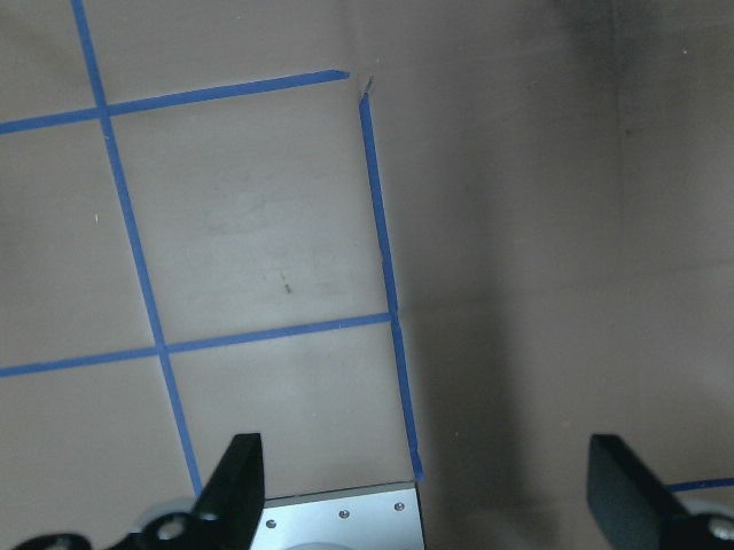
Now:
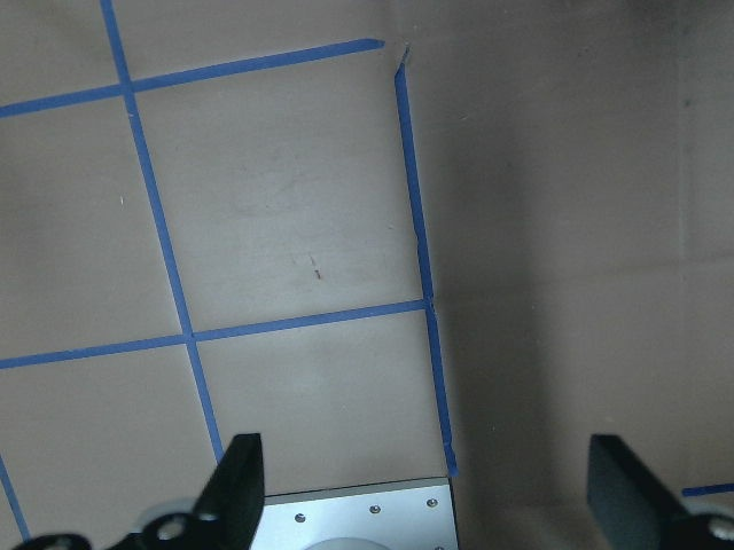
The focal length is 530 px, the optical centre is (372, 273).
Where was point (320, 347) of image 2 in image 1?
[290, 359]
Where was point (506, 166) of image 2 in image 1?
[464, 188]
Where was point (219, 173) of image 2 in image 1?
[193, 193]
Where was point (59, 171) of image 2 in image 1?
[35, 190]
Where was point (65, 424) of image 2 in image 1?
[39, 437]
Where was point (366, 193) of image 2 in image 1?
[333, 212]
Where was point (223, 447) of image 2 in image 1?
[196, 455]
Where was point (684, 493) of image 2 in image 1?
hidden
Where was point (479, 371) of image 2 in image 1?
[442, 380]
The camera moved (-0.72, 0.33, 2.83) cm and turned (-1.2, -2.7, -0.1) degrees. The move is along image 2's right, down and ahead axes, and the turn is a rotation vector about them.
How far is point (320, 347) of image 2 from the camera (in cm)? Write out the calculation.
Match in image 1: (290, 359)
Lens distortion: small
Corrected for the turn = (290, 359) rotated by (1.2, 2.7, 0.1) degrees = (315, 347)
Shift in x = 315 − 320 = -5 px, too small to triangulate
Estimated depth ≈ 51.4 cm
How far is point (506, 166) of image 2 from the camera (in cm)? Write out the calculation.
Match in image 1: (464, 188)
Lens distortion: small
Corrected for the turn = (464, 188) rotated by (1.2, 2.7, 0.1) degrees = (491, 176)
Shift in x = 491 − 506 = -15 px
Pixels from centre = 491 − 372 = 119 px
Depth = (focal length × move right − pixels from centre × move ahead) / shift = (530 × (-0.72) − 119 × 2.83) / (-15) = (-381.6 − 336.77) / (-15) = -718.37 / (-15) = 47.9 cm
